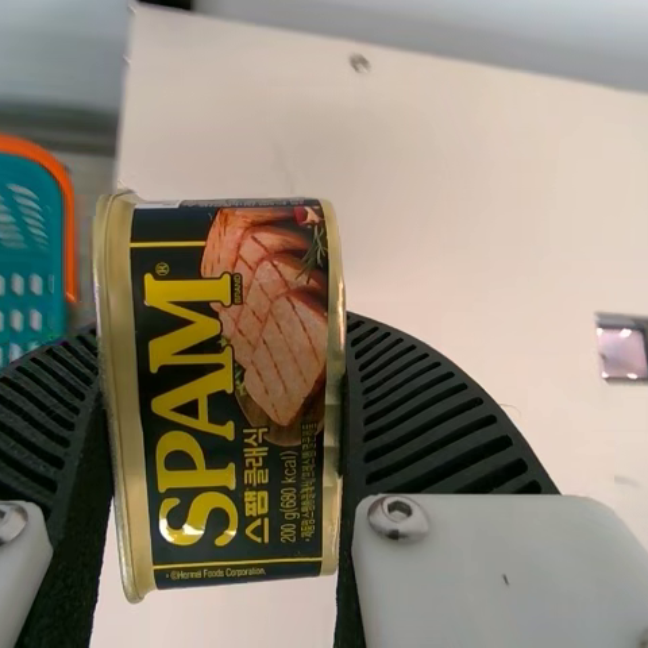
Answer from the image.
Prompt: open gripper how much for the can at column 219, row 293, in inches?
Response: 1.8 inches

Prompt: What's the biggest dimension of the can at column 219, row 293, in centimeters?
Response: 7.9 centimeters

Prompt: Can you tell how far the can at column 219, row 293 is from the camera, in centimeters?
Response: 10.0 centimeters

